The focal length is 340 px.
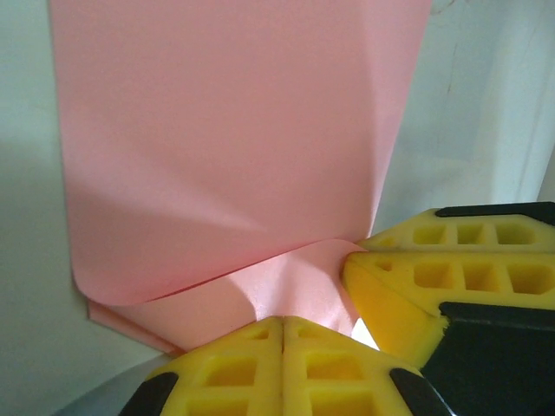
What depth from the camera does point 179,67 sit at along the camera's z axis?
6.0 centimetres

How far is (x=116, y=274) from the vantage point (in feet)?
0.205

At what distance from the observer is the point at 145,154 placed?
2.38 inches

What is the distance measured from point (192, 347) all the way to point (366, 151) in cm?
7.9

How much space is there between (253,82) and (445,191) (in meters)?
0.149

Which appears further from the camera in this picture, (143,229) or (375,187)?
(375,187)

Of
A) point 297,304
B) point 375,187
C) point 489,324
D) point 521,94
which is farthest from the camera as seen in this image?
point 521,94

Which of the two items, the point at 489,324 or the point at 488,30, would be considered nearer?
the point at 489,324

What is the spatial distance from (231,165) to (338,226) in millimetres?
51

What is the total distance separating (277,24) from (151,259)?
5.6 cm

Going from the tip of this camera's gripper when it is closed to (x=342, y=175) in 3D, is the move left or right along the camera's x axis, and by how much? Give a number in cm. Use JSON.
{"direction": "right", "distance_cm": 1.9}

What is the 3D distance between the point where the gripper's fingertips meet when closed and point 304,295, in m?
0.015

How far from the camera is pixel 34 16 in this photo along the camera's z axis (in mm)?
44

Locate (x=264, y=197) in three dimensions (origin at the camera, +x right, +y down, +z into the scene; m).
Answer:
(-0.003, -0.003, 0.085)

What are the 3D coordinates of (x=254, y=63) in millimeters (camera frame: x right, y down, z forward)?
(-5, -30, 72)

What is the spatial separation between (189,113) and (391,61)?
0.250ft

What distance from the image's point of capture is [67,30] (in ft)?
0.155

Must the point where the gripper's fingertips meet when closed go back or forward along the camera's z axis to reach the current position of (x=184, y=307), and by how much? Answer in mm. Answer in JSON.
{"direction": "back", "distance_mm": 19}

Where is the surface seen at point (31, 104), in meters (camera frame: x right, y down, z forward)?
(-0.034, -0.014, 0.047)

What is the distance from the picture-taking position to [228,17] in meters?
0.064

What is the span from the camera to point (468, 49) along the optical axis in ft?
0.504

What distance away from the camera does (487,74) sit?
0.182 metres

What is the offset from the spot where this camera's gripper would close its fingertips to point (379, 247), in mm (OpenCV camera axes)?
(33, -21, 21)

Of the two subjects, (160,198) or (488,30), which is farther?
(488,30)

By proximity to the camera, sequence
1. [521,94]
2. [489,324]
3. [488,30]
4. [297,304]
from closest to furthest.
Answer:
[489,324]
[297,304]
[488,30]
[521,94]

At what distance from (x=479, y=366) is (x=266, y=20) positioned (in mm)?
98

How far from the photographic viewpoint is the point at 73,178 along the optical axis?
53 mm
